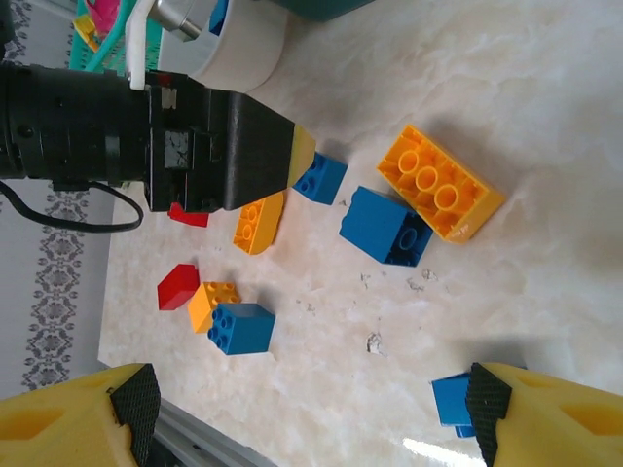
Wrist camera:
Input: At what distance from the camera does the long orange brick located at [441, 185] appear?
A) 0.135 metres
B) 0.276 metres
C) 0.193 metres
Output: C
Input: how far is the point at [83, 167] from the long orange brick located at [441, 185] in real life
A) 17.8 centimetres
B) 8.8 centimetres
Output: A
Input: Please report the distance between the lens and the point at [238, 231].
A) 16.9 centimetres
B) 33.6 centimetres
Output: B
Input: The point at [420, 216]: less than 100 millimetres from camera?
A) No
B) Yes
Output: A
